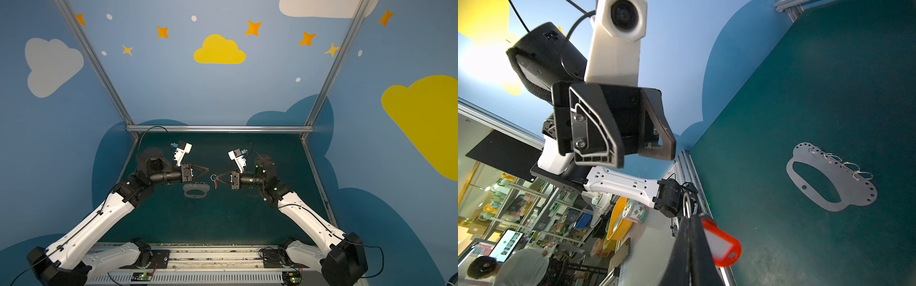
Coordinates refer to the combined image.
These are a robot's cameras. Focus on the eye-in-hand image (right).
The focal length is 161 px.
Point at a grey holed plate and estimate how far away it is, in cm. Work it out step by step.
Location: (851, 191)
Endpoints: (819, 206), (841, 159)
Size in pixels = √((841 - 819)² + (206 - 159)²) = 52 px
Actual size ≈ 9.2 cm
Distance from the camera = focal length · actual size / size in pixels = 161 · 9.2 / 52 = 28.5 cm
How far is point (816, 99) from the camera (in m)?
0.400
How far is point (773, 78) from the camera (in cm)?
56.6
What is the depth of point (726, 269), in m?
0.360
